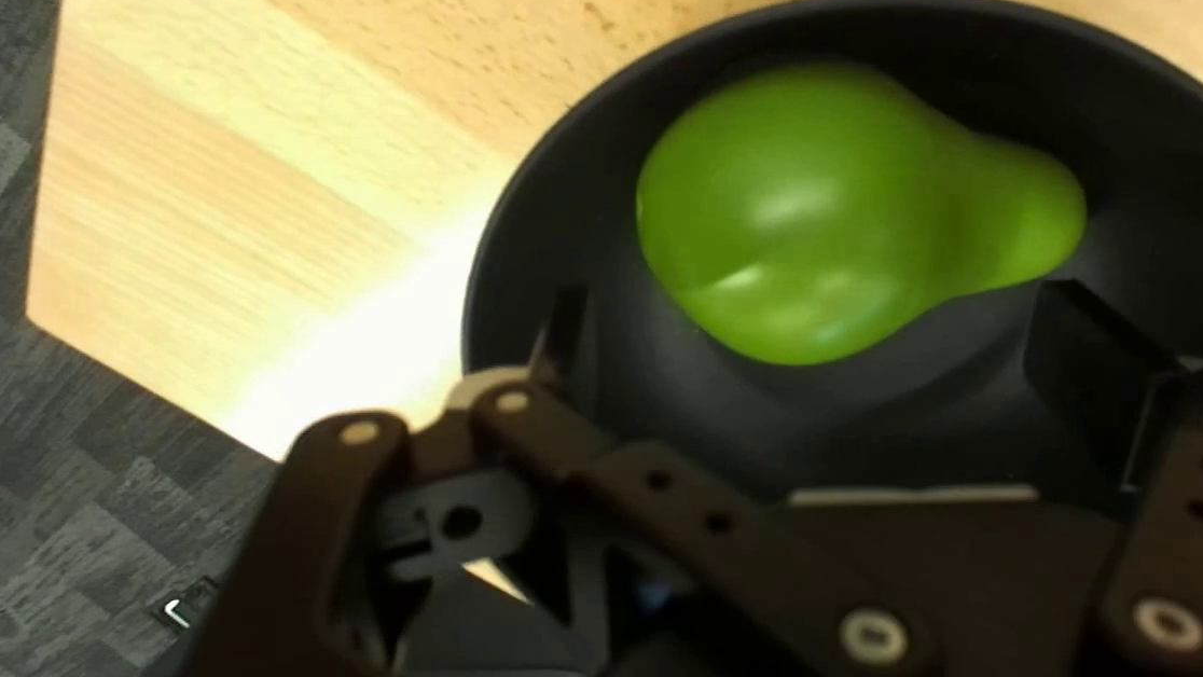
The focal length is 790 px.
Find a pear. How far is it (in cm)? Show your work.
Pixel: (841, 213)
Endpoints: (797, 64), (905, 325)
Span in the image = √((905 - 797)² + (325 - 64)²) = 282 px
Actual span ≈ 5.1 cm
Distance from the camera = focal length · actual span / span in the image = 790 · 5.1 / 282 = 14.3 cm
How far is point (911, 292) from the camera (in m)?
0.141
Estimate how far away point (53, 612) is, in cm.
203.0
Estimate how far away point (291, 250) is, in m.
0.248
